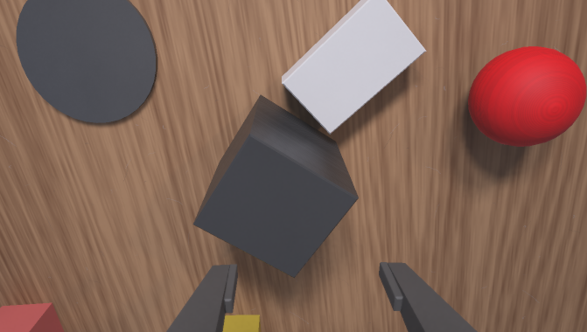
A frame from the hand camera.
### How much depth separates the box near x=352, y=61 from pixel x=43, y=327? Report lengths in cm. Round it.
8

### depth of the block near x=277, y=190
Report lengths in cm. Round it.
18

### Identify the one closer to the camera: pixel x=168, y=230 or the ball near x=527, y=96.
ball near x=527, y=96

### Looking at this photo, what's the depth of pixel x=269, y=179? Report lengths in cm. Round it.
18

